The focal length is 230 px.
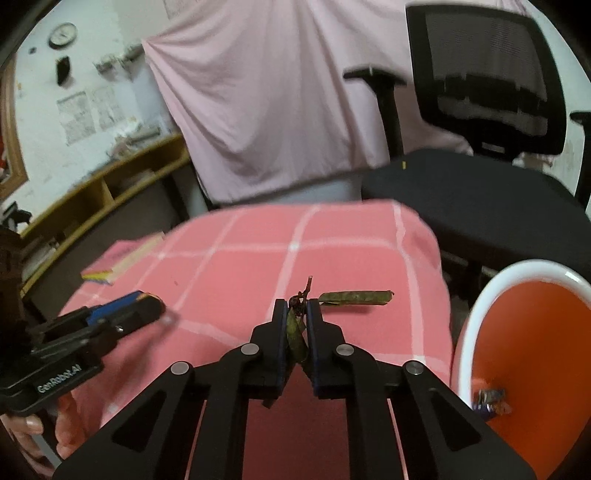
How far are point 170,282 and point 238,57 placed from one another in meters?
0.976

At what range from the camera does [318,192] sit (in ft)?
3.383

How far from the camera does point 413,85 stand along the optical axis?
1.946 ft

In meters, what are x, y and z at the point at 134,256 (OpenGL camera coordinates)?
(-0.272, -0.018, -0.320)

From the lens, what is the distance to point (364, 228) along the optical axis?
21.8cm

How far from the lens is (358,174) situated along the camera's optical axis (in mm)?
913

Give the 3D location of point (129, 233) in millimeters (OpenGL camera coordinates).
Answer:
(-904, 70, -1018)

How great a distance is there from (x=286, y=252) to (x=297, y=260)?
19 millimetres

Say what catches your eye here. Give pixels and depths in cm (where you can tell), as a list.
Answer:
- crumpled wrapper (489, 401)
- bin (477, 314): 14.9 cm

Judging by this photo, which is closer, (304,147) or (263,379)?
(263,379)

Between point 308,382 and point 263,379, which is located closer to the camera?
point 263,379

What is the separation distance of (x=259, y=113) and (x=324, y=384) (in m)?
1.004

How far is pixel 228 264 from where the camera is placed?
22.5cm

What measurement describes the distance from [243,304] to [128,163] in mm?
945

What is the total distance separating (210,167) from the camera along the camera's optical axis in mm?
1020

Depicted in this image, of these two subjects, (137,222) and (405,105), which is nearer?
(405,105)

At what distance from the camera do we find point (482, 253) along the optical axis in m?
0.221

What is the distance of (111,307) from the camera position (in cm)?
13.0
